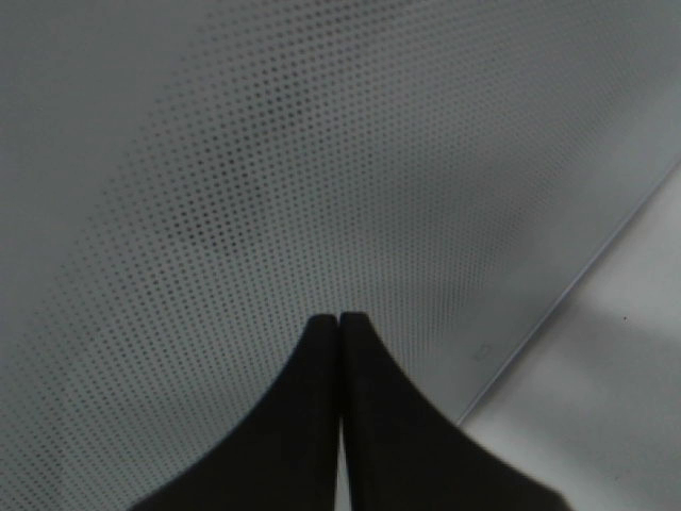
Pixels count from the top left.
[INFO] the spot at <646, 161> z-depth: 24.6 centimeters
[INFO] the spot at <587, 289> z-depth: 25.2 centimeters
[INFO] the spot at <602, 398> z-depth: 23.3 centimeters
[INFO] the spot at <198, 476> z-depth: 6.4 centimeters
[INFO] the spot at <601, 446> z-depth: 22.8 centimeters
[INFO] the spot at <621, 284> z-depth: 24.1 centimeters
